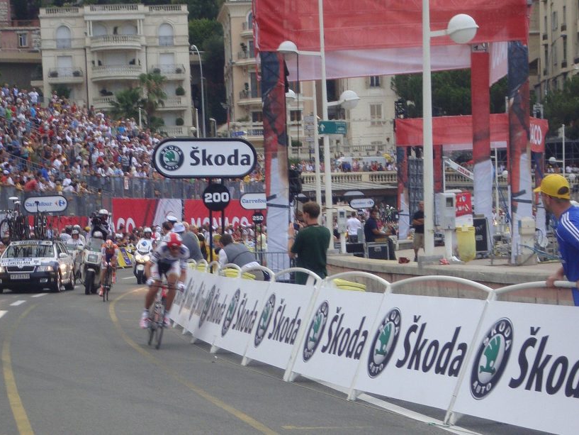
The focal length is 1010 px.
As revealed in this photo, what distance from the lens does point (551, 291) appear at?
8626mm

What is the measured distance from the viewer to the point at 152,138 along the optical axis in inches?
2597

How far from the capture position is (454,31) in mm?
19084

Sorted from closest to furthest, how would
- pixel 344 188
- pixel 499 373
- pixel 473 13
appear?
1. pixel 499 373
2. pixel 473 13
3. pixel 344 188

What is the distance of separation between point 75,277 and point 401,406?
24136 millimetres

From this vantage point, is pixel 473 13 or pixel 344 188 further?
pixel 344 188

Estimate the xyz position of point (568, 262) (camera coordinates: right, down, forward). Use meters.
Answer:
(2.25, 0.36, 8.23)

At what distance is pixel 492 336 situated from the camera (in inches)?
327

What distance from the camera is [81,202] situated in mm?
43386

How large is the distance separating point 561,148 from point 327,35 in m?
50.6

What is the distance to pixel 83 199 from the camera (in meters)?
43.8

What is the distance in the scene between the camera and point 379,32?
26163mm

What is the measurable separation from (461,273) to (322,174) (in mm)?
56016

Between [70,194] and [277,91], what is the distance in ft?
64.0

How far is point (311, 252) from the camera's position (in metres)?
13.5

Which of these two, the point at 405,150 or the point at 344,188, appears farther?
the point at 344,188

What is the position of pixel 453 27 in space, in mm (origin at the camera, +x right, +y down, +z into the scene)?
(3073, -3566, 19068)

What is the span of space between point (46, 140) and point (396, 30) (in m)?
24.8

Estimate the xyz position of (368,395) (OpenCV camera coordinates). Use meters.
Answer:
(0.81, 1.81, 10.32)

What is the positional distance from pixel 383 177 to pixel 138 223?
2816 centimetres

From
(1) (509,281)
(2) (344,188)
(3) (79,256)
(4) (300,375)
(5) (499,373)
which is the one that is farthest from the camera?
(2) (344,188)

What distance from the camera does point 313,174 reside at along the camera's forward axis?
251 ft

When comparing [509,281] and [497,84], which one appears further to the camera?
[497,84]
